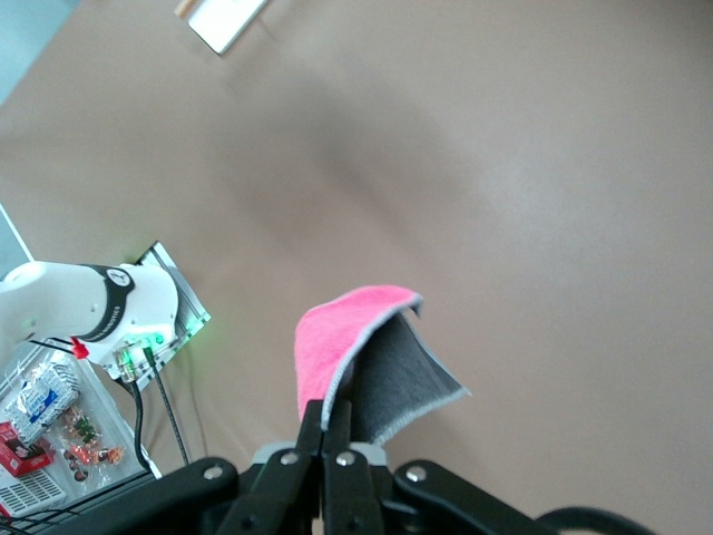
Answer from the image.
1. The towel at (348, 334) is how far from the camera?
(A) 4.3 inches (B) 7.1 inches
B
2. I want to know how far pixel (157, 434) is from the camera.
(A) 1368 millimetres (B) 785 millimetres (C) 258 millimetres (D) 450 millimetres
B
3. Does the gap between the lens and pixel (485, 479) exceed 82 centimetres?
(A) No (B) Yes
A
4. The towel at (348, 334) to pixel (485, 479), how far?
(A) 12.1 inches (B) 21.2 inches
B
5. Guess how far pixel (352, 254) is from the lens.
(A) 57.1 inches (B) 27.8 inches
B
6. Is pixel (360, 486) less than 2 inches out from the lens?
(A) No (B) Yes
A
